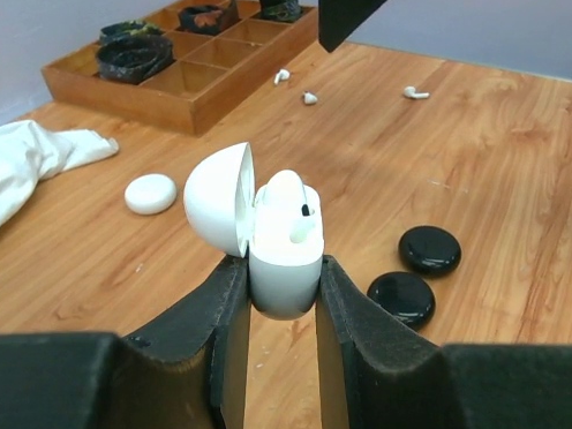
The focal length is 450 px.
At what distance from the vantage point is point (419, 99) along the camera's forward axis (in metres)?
0.573

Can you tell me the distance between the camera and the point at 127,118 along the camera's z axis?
578 millimetres

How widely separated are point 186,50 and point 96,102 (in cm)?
16.2

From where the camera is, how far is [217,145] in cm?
51.9

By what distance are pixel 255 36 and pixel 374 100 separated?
23.5 cm

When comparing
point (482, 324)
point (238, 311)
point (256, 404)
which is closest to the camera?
point (238, 311)

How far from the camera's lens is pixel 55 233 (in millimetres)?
422

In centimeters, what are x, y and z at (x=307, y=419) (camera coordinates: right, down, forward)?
(1.3, 12.7, 28.0)

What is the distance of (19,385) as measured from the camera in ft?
0.105

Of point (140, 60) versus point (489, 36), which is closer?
point (140, 60)

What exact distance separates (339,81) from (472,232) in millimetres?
320

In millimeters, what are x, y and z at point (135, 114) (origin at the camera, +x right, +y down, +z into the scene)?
(-190, -126, 566)

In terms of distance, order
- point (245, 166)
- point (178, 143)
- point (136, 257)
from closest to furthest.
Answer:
point (245, 166)
point (136, 257)
point (178, 143)

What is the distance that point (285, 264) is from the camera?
4.53 inches

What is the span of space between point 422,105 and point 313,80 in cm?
16.0

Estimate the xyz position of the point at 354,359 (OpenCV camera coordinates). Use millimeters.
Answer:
(10, 21, 66)

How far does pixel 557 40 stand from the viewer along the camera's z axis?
651 millimetres

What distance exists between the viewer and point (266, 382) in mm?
300

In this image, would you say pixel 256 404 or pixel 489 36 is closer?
pixel 256 404

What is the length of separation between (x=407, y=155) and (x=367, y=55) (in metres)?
0.269

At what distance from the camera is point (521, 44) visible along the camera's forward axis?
0.678m

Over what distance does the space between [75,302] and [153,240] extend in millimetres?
83

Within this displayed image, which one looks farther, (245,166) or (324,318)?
(245,166)
